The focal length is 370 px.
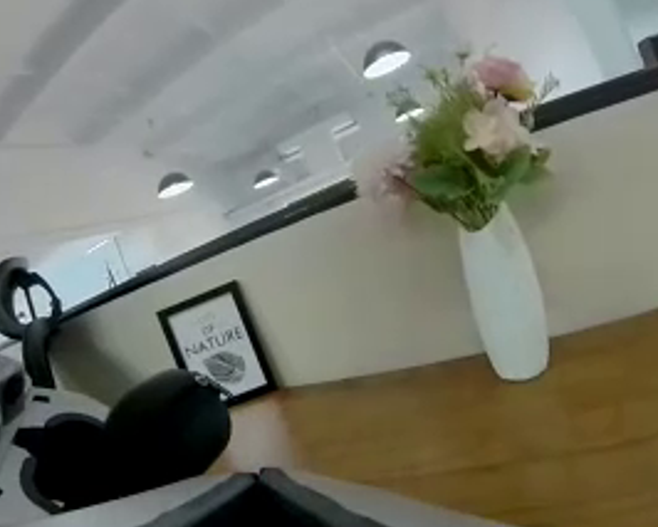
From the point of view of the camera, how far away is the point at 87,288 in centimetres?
406.6

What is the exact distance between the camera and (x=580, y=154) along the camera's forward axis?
43.9cm

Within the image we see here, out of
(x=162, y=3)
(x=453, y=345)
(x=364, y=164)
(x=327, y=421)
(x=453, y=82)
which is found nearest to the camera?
(x=453, y=82)

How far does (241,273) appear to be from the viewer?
2.047ft

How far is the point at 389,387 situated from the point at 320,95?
5870 millimetres

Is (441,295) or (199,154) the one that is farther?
(199,154)

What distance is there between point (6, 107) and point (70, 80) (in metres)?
0.799

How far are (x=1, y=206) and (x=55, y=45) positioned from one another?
187.0 centimetres

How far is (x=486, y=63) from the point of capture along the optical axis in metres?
0.311

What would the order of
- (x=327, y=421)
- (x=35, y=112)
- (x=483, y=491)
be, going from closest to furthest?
(x=483, y=491), (x=327, y=421), (x=35, y=112)

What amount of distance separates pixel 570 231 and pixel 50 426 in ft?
1.847

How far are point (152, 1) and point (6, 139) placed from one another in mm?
2405

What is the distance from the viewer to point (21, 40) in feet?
8.008

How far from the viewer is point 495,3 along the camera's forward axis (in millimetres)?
3205

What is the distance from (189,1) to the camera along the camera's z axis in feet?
10.307

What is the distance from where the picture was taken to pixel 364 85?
18.813 feet

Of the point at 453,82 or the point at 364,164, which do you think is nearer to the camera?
the point at 453,82

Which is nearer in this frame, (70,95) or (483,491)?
(483,491)

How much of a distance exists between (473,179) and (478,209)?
4.1cm

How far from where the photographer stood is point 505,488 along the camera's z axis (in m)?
0.255

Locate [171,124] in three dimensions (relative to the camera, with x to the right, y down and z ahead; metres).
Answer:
(-2.199, -2.033, 4.898)

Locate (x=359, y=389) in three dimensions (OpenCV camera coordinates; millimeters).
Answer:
(47, 179, 518)

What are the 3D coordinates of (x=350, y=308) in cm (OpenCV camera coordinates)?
(3.3, 6.7, 56.6)
